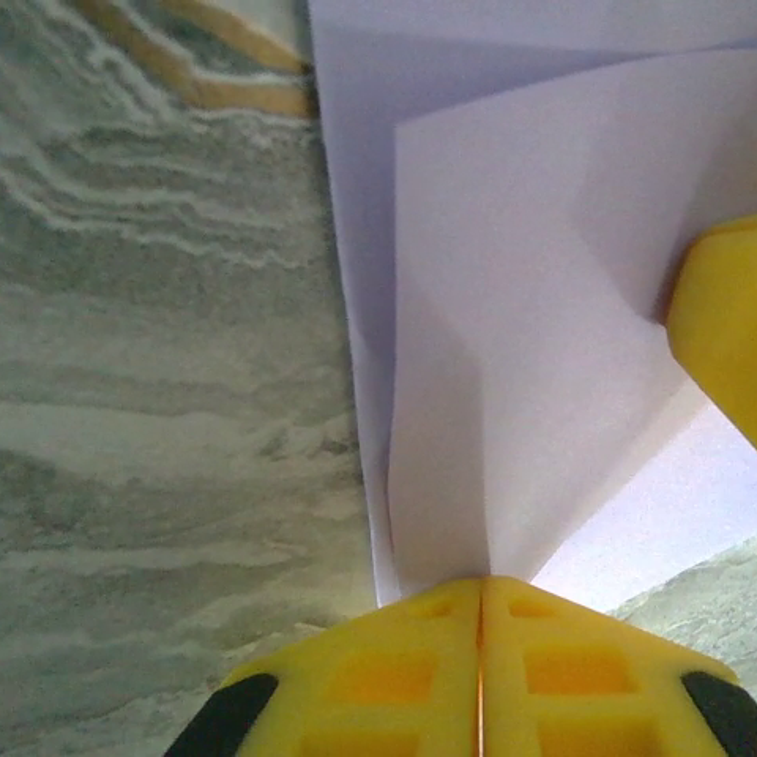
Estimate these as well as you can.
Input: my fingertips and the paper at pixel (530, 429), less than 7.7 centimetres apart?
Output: Yep.
